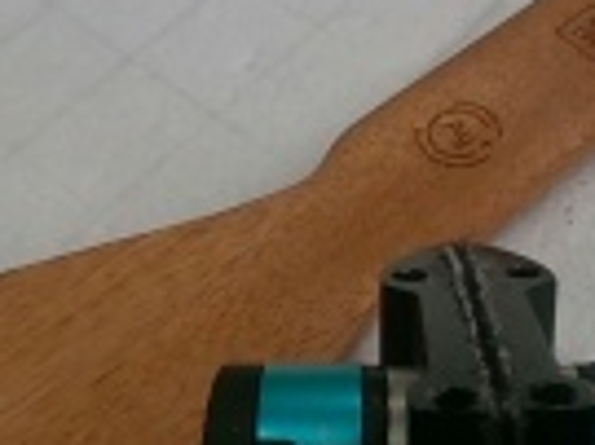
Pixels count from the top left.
<question>Pick the farther one: the spot at pixel (41, 425) or the spot at pixel (222, 94).</question>
<answer>the spot at pixel (222, 94)</answer>
<question>Pick the farther one: the spot at pixel (579, 81) or the spot at pixel (200, 240).</question>
<answer>the spot at pixel (579, 81)</answer>
<question>Pick the farther one: the spot at pixel (372, 332) or the spot at pixel (209, 438).</question>
<answer>the spot at pixel (372, 332)</answer>
<question>The spot at pixel (200, 240) is how far from the spot at pixel (579, 81)? I need it in cm.</question>
<answer>6.3 centimeters</answer>
<question>Estimate how far from the lens the spot at pixel (478, 266) is. I need it in cm.</question>
<answer>9.3 centimeters</answer>
